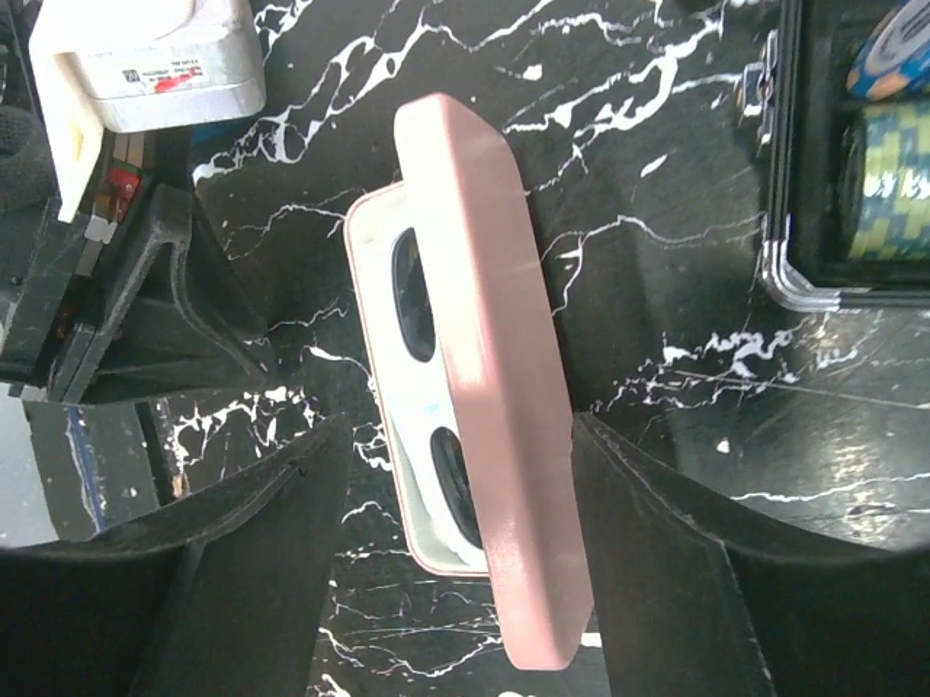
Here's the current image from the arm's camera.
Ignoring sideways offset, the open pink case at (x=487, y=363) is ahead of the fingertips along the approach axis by 1 centimetre.
